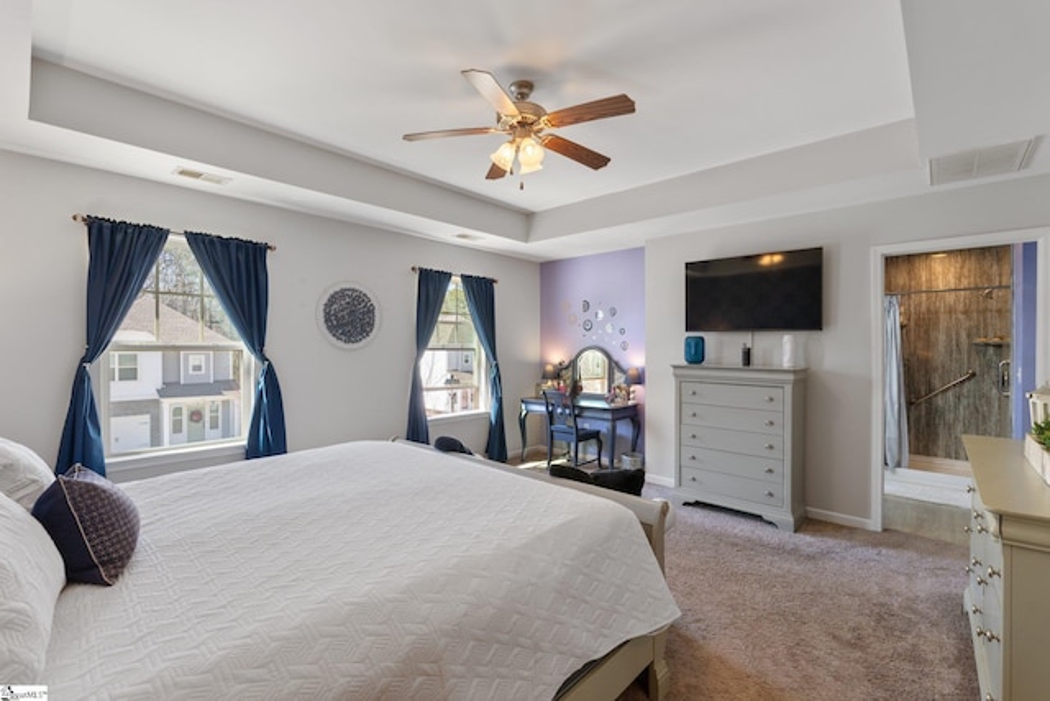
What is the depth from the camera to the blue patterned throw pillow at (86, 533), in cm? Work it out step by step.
Edges: (57, 475), (115, 583)
Physical size across the line of sight ~ 34.1 cm
Size in pixels = sqrt((115 - 57)**2 + (583 - 475)**2) = 123 px
Focal length ~ 480 px
Distance from the camera = focal length * physical size / size in pixels = 480 * 34.1 / 123 = 133.1 cm
